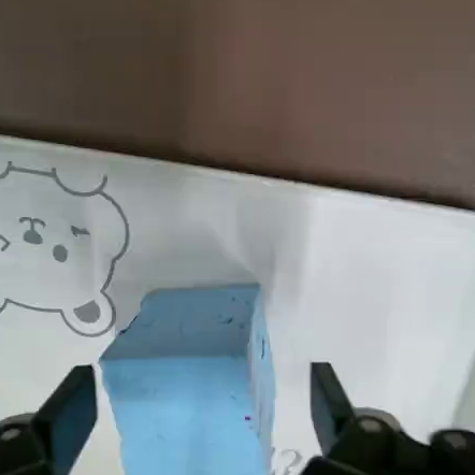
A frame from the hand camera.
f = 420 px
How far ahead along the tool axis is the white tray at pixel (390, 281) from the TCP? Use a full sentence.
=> Only counting the approach direction, the white tray at pixel (390, 281) is forward of the fingertip plane by 0.039 meters.
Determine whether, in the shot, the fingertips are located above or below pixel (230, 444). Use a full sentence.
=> In the shot, the fingertips are above pixel (230, 444).
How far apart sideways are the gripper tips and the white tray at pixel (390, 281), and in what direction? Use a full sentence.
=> The lateral shift required before the jaws line up with the white tray at pixel (390, 281) is 0.083 meters to the right.
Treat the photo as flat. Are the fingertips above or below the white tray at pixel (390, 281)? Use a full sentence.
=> In the photo, the fingertips are below the white tray at pixel (390, 281).
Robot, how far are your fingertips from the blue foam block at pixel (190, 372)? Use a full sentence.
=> From the fingertips, the distance to the blue foam block at pixel (190, 372) comes to 0.013 meters.
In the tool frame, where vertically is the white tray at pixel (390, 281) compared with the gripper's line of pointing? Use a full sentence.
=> In the gripper frame, the vertical correction needed to align with the white tray at pixel (390, 281) is 0.026 meters up.
